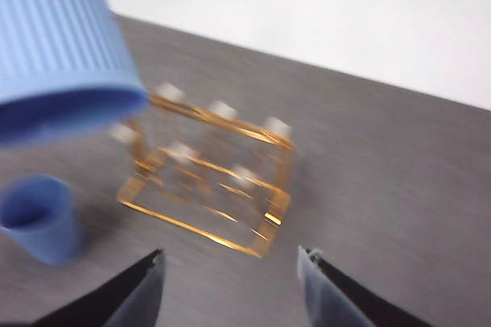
**How far are the gripper fingertips from the blue ribbed cup located at (57,76)? Tell me briefly.**
9.5 centimetres.

